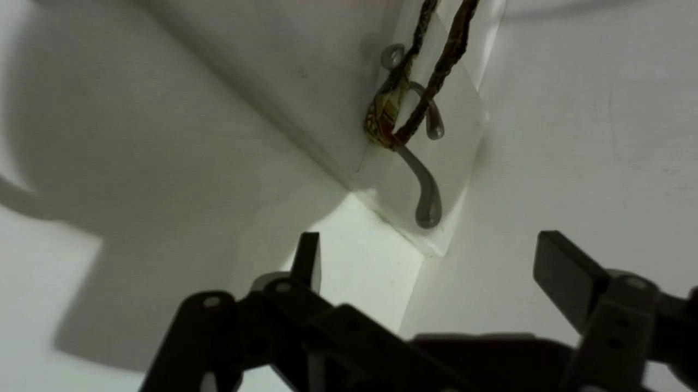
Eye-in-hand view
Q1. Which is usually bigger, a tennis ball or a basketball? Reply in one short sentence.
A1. A basketball is bigger than a tennis ball.

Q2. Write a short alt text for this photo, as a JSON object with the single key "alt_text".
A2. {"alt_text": "A robot gripper reaches toward a wall-mounted hook with a twisted brown strap hanging on it."}

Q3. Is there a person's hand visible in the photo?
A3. No, there is no person's hand in view.

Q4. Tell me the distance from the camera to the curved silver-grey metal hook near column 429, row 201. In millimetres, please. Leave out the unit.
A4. 178

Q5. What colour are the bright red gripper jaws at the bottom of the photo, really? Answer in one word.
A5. Black

